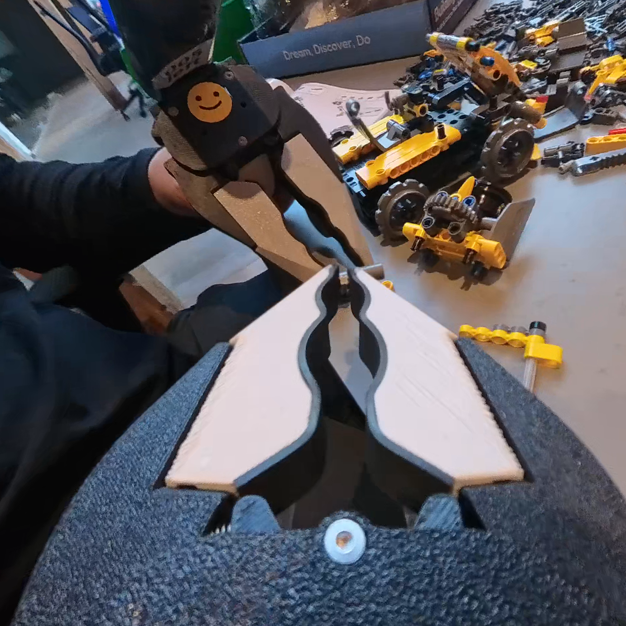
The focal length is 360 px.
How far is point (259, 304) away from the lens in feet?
1.422

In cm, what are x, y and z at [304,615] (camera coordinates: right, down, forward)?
(-0.1, 3.7, 4.5)

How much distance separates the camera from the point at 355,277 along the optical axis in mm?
125

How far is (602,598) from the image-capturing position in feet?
0.151

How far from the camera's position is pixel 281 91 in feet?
0.756

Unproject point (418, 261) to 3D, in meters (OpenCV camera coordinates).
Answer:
(0.071, -0.034, 0.231)

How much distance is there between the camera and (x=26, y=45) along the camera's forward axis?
503.3cm

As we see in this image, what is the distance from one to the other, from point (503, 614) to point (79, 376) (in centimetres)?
26.8

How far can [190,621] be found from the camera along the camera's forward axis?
0.046 metres

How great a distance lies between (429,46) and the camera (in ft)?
1.387

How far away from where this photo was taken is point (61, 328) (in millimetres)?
274

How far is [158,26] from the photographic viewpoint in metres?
0.152

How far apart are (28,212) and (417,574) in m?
0.392

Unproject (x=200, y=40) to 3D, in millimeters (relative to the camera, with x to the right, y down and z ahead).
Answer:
(-54, -136, 186)
